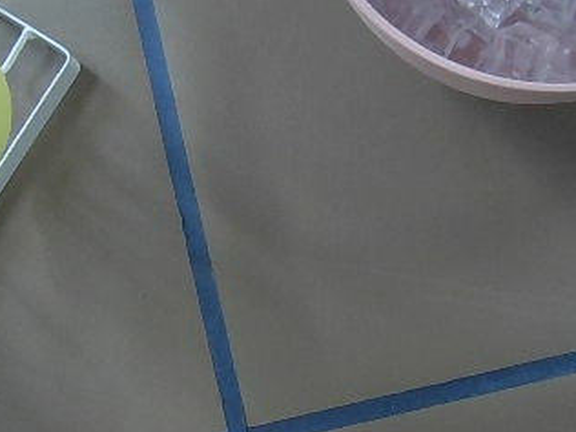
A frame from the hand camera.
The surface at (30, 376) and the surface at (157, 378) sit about 62 millimetres from each other.
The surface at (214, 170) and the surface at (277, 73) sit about 57 millimetres from each other.
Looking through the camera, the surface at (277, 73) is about 425 millimetres away.
